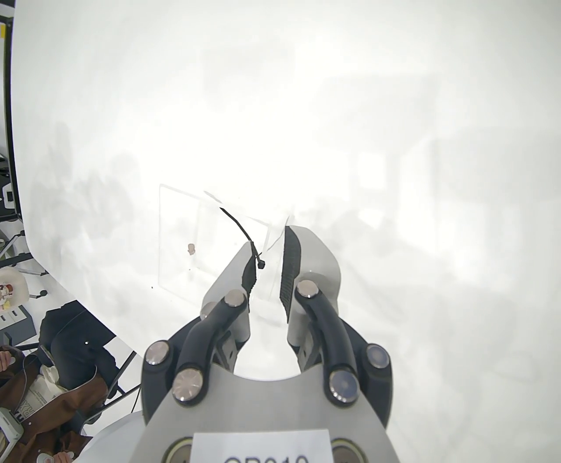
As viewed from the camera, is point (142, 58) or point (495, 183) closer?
point (495, 183)

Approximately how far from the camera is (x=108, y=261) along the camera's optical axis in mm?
280

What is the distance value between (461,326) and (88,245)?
42.4 cm

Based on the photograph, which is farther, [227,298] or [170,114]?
[170,114]

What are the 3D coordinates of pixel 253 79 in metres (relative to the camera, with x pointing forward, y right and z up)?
(0.149, -0.016, 0.104)

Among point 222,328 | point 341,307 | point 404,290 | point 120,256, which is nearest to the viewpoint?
point 222,328

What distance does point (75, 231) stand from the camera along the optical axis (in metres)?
0.295

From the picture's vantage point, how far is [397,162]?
5.06 inches

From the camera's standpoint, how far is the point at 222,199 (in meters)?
0.185

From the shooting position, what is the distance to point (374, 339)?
0.164 m

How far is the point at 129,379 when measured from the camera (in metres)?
1.417

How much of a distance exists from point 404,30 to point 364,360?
6.48 inches

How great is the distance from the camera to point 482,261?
12.3 centimetres

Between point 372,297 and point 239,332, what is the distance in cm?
11.5

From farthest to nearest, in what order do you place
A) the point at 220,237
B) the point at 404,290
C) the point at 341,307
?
1. the point at 220,237
2. the point at 341,307
3. the point at 404,290

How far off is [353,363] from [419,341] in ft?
0.429

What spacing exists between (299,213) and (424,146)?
0.293 ft

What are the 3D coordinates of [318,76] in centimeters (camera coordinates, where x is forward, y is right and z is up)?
(13.3, 2.8, 9.5)

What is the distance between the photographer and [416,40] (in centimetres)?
10.9

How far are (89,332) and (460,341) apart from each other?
1089mm

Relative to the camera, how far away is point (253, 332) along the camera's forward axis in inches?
8.36

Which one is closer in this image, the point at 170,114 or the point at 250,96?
the point at 250,96

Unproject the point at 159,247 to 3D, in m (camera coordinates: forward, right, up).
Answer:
(0.233, -0.129, -0.025)
